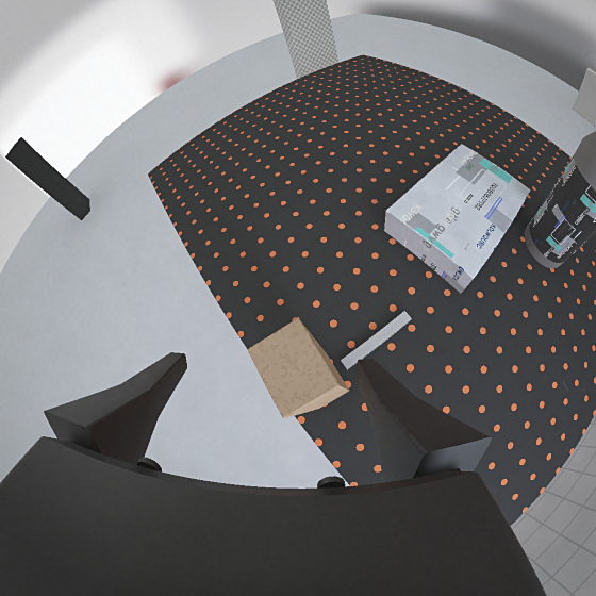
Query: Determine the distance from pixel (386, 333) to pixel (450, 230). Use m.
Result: 0.122m
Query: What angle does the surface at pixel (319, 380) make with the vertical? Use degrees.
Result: 90°
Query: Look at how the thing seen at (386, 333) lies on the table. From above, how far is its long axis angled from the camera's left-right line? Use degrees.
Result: 34°
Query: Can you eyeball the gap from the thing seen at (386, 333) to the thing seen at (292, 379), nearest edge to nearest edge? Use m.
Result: 0.008m
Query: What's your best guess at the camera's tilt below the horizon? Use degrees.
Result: 65°
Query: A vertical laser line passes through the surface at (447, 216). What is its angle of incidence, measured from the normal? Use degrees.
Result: 0°
